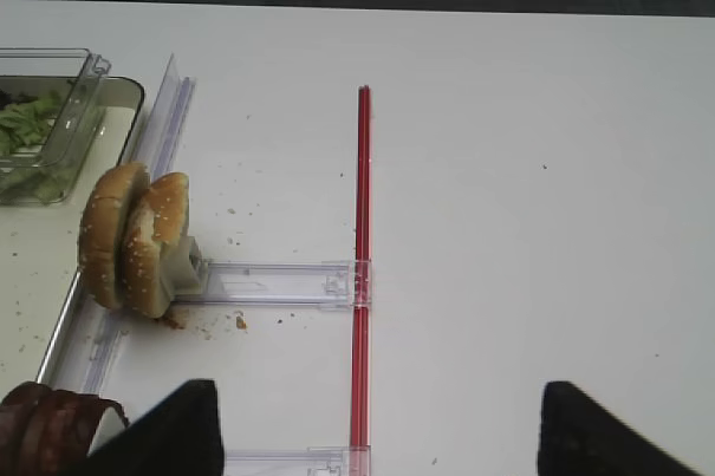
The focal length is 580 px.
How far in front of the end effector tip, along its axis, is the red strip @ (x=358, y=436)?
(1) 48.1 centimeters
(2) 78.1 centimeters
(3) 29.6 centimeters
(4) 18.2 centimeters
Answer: (4)
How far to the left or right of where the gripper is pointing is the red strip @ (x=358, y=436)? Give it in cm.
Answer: Left by 1.2 centimeters
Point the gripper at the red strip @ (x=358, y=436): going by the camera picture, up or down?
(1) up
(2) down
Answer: (2)
